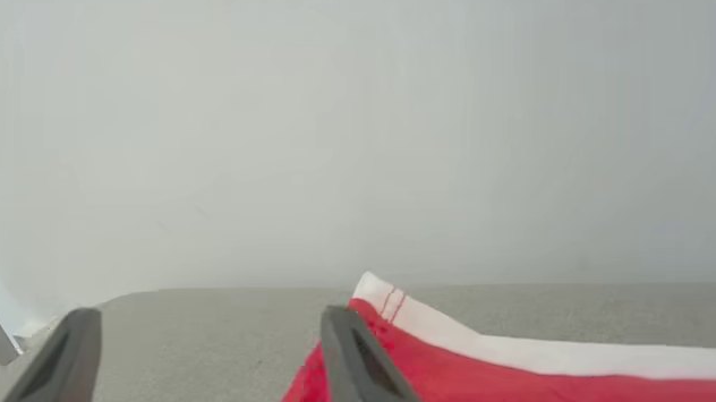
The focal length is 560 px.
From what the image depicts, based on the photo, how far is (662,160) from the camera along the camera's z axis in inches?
17.21

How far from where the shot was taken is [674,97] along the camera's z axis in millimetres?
420

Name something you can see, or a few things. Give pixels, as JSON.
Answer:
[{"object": "pale wall", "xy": [356, 62]}]

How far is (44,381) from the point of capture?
0.075 meters

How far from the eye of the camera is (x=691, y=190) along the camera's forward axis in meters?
0.438

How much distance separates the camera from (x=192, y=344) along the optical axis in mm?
364

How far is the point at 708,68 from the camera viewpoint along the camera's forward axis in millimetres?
406

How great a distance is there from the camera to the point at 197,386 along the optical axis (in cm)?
31.3
